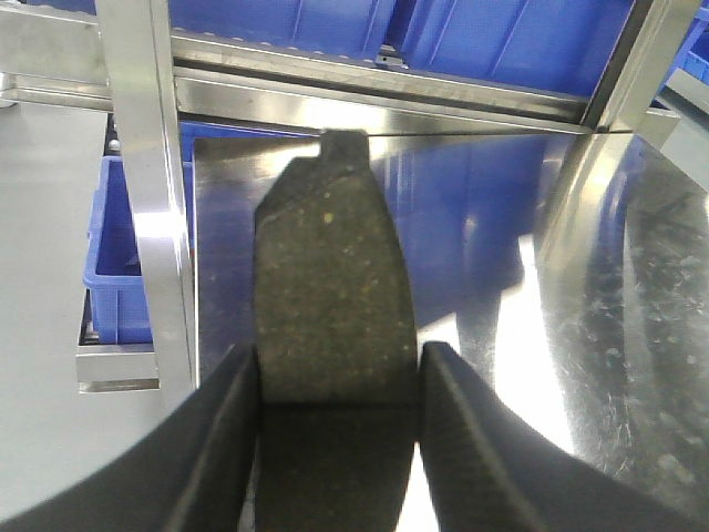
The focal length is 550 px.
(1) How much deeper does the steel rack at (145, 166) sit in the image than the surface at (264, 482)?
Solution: about 51.1 cm
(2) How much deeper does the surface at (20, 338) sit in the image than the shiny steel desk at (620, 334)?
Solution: about 89.3 cm
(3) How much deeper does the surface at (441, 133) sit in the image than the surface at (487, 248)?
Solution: about 18.2 cm
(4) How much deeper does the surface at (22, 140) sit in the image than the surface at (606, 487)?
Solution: about 194.5 cm
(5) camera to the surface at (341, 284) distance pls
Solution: about 8.4 cm
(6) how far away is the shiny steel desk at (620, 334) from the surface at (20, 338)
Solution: about 136.3 cm
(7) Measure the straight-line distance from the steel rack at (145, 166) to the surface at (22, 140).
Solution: about 170.4 cm
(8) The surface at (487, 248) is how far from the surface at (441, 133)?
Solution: about 23.5 cm
